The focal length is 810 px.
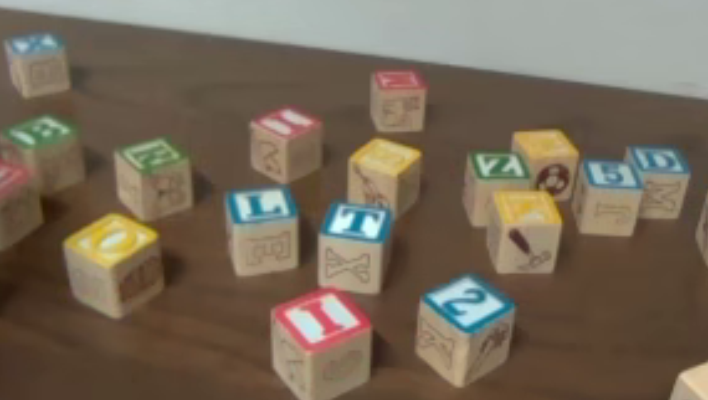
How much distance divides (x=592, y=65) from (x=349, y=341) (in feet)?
1.210

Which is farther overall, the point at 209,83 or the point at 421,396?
the point at 209,83

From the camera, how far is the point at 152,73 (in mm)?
586

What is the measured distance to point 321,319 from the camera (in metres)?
0.322

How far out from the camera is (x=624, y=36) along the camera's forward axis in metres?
0.578

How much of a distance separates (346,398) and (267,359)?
41 millimetres

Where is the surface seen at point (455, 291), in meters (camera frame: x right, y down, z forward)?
(0.044, 0.039, 0.337)

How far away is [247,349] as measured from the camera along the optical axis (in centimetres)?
35.3

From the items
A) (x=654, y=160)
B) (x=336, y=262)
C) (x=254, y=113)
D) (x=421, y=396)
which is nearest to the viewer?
(x=421, y=396)

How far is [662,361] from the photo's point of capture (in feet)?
1.138

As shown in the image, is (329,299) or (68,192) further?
(68,192)

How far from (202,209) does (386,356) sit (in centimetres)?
14.6

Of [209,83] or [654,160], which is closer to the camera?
[654,160]

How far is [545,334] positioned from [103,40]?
0.430 metres

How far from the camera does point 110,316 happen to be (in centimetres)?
36.8

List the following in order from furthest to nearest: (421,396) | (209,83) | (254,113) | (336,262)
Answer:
(209,83) > (254,113) > (336,262) > (421,396)

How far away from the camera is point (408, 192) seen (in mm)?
437

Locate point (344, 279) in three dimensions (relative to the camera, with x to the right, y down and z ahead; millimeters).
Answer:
(-3, 37, 381)

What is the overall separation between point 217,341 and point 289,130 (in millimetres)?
141

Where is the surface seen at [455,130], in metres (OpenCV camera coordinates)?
(0.069, -0.046, 0.529)

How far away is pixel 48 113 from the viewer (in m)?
0.534

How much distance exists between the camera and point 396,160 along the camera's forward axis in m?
0.429

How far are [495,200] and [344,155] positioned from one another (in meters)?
0.128
